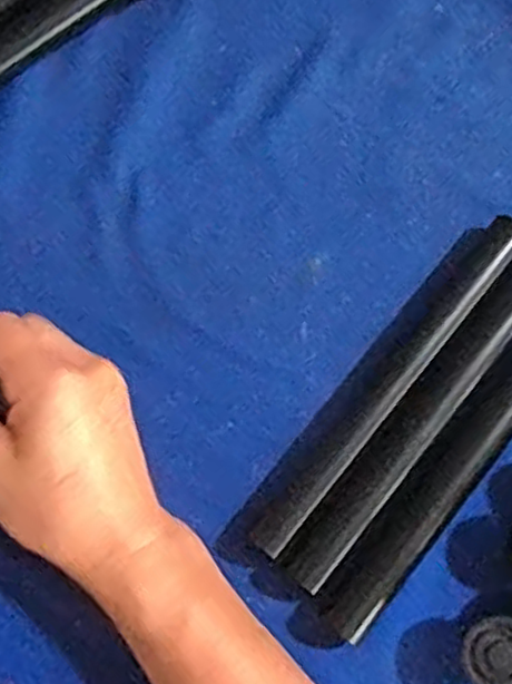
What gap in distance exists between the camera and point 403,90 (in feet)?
1.458

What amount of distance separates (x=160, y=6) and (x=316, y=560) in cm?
33.6

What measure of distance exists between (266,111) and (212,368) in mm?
158

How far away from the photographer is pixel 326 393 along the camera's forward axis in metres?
0.410

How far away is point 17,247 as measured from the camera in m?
0.434

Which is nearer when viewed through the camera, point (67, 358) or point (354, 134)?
point (67, 358)

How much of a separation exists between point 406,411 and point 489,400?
4.3 cm

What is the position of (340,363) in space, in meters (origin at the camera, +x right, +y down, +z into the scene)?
(0.047, 0.012, 0.413)

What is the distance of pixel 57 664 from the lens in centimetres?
42.0

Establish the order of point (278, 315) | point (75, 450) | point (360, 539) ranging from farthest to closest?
point (278, 315) → point (360, 539) → point (75, 450)

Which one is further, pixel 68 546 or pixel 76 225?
pixel 76 225

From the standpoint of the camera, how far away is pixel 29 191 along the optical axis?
1.433ft

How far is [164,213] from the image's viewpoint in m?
0.431

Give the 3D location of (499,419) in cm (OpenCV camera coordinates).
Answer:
(12.5, 4.0, 38.0)

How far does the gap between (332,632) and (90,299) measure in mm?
218

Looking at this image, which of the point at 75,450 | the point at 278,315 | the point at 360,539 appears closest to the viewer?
the point at 75,450

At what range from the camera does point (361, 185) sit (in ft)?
1.418

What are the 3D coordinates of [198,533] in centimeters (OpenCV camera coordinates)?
(-2.9, 9.7, 38.7)

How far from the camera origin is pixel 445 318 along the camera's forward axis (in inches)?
15.51

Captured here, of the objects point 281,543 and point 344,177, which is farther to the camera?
point 344,177

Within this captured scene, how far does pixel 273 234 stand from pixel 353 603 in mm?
202

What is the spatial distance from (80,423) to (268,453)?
0.115 metres

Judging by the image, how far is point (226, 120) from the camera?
44.3 cm
